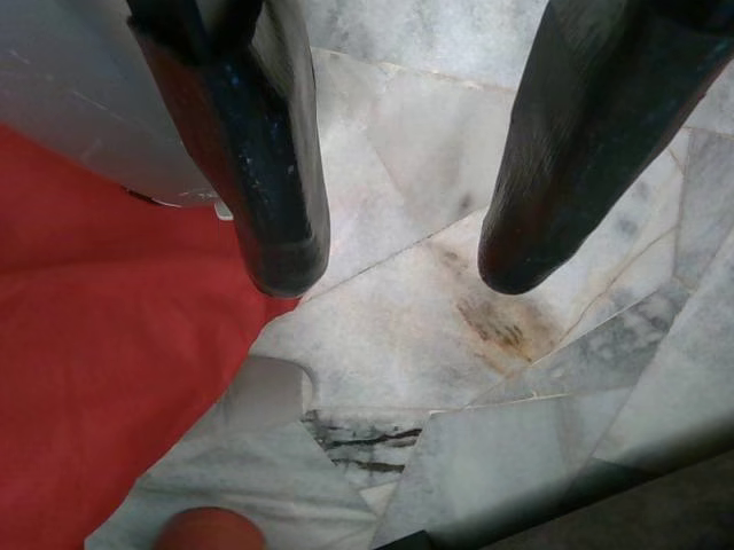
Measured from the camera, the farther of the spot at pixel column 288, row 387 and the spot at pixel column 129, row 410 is the spot at pixel column 288, row 387.
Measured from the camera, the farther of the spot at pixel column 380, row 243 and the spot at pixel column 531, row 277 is the spot at pixel column 380, row 243.
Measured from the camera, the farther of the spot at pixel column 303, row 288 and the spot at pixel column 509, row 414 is the spot at pixel column 509, row 414.
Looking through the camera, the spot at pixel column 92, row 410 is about 13.2in away.
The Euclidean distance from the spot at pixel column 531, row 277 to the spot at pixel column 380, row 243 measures 20.6in.
